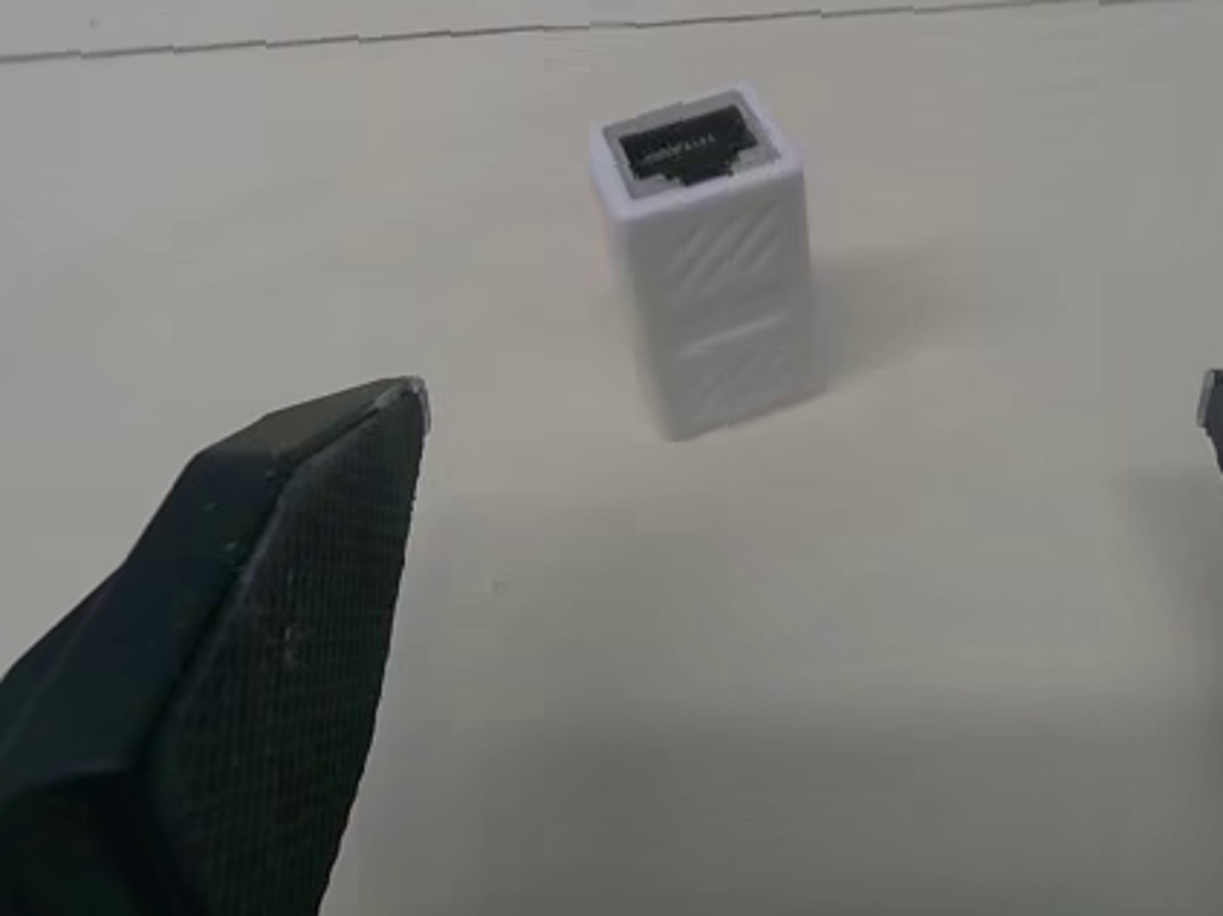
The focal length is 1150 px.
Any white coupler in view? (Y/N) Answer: Y
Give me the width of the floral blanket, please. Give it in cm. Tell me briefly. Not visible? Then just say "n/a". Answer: n/a
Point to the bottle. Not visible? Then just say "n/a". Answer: n/a
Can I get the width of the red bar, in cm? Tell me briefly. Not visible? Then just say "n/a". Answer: n/a
